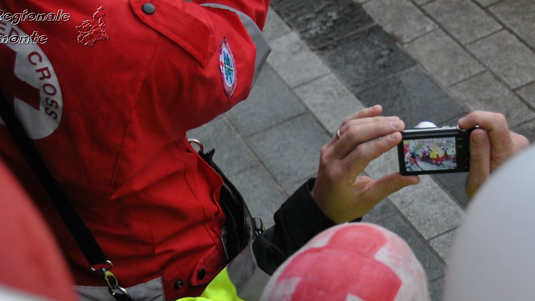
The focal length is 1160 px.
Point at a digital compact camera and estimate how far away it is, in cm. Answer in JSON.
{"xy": [434, 151], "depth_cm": 155.3}
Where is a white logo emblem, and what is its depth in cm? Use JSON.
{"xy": [11, 77], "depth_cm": 136.9}
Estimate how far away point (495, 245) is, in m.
0.994
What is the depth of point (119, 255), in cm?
155.7
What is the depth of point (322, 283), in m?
1.194
